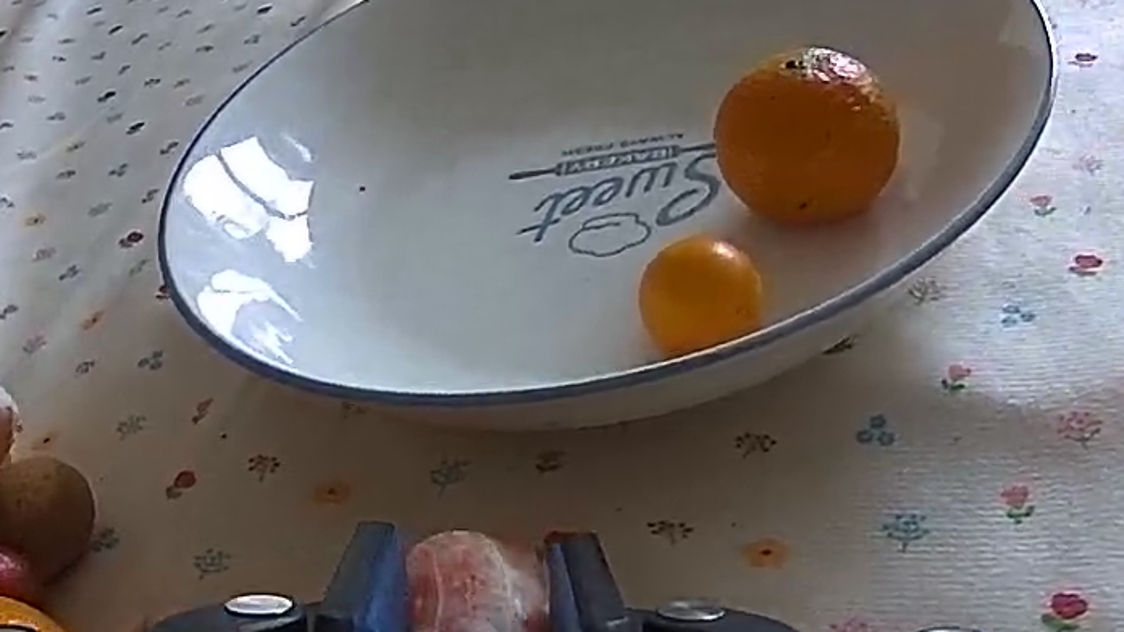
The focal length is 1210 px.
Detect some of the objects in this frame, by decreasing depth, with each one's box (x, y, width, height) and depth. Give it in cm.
1. orange fruit: [714, 47, 187, 178], 24.1 cm
2. orange fruit: [638, 236, 126, 121], 22.2 cm

